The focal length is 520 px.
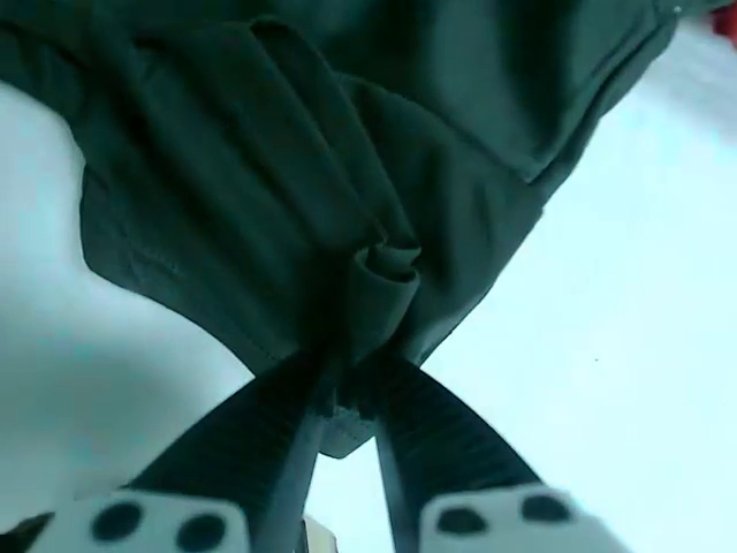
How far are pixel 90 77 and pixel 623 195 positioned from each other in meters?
0.165

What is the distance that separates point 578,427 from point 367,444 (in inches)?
3.09

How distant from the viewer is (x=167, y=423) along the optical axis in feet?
0.598

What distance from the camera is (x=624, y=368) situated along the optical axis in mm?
188

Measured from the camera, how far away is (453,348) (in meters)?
0.182

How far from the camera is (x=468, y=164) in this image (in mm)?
156

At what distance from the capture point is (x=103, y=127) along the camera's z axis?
0.490 feet

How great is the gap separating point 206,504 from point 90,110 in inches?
4.84

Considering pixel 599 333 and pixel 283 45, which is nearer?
pixel 283 45

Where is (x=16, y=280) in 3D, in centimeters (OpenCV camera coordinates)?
(-11.6, 0.1, 16.6)

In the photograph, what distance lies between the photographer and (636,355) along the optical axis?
18.7 cm

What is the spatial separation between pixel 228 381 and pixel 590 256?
13.1 cm

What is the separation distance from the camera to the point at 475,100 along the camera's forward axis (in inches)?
6.06

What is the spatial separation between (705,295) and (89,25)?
212mm

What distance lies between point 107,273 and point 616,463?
7.62 inches

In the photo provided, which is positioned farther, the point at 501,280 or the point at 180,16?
the point at 501,280

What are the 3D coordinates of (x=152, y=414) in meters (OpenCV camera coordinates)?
(-0.079, 0.048, 0.181)

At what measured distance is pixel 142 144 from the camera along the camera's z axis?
5.95 inches

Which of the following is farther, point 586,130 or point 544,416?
point 544,416

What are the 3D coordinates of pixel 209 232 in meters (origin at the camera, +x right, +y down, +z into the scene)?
(-0.052, -0.013, 0.156)

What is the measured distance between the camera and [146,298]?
170mm
